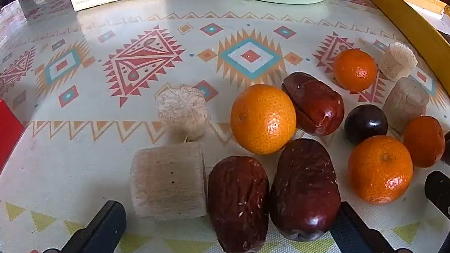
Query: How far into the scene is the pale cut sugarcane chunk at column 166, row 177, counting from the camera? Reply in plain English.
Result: Around 92 mm.
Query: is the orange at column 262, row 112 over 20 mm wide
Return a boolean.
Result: true
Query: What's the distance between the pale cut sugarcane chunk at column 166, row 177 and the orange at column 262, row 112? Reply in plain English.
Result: Looks like 52 mm.
